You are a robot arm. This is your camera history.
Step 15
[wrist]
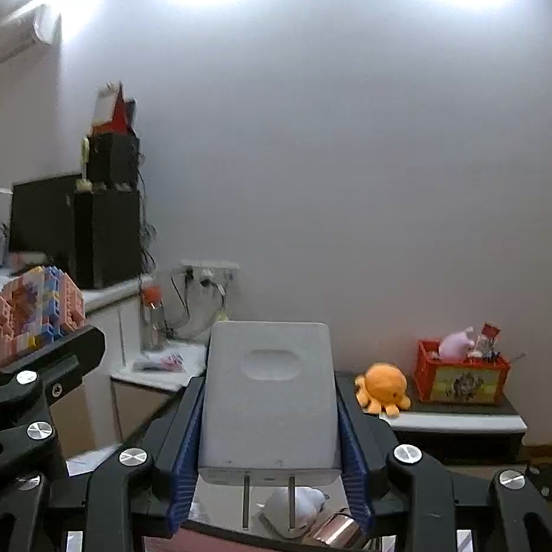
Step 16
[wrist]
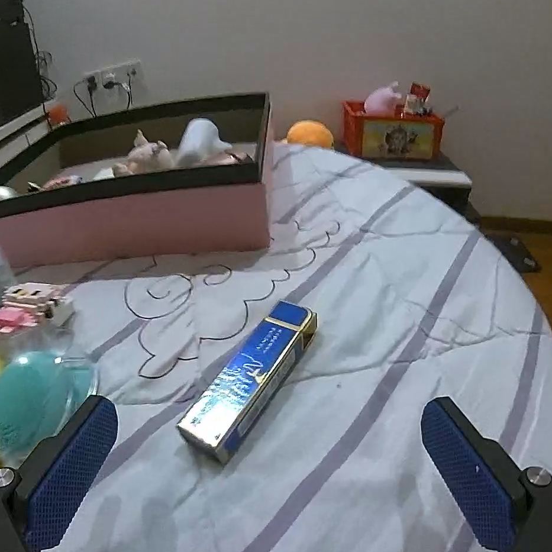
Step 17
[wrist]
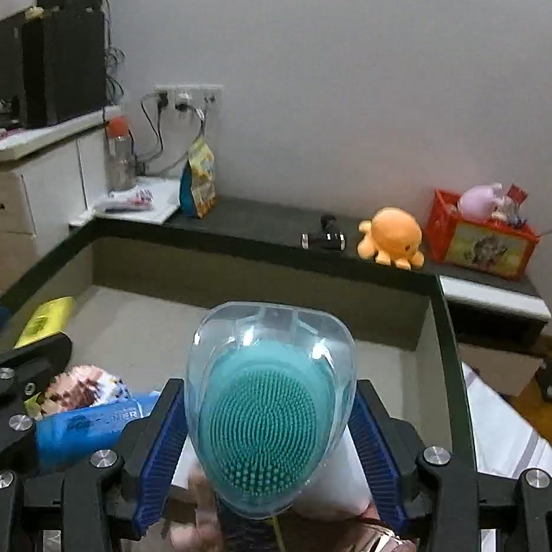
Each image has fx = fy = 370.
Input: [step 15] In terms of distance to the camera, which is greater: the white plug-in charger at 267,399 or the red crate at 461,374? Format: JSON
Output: {"answer": "red crate"}
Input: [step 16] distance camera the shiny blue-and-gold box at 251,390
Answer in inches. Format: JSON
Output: {"answer_in": 5.3}
